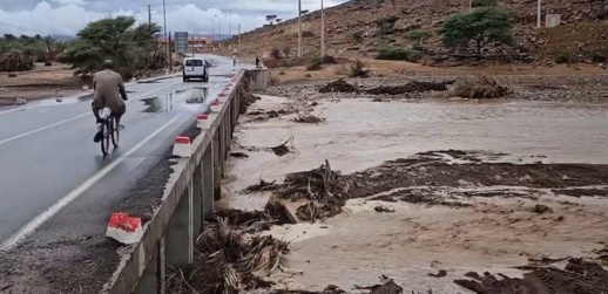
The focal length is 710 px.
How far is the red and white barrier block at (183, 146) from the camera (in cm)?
915.6
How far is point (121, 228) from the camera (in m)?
5.188
